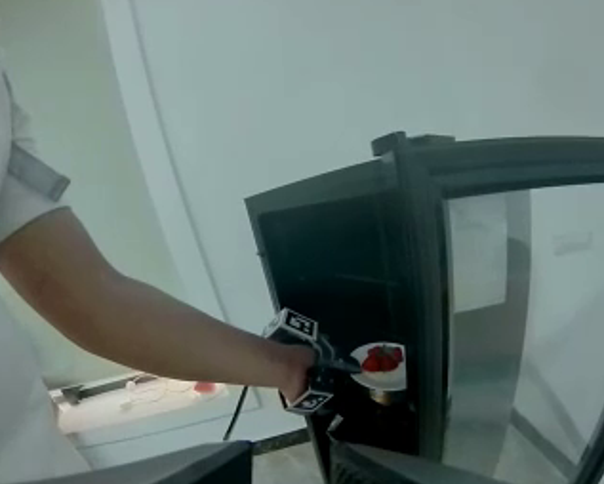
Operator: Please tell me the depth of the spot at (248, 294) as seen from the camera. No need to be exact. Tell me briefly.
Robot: Looks like 1000 mm.
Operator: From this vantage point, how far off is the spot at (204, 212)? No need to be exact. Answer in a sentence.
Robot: That's 945 mm.
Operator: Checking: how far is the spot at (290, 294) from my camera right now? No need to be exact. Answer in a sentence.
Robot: That's 575 mm.
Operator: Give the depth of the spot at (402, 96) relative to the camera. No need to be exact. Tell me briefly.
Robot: Around 985 mm.
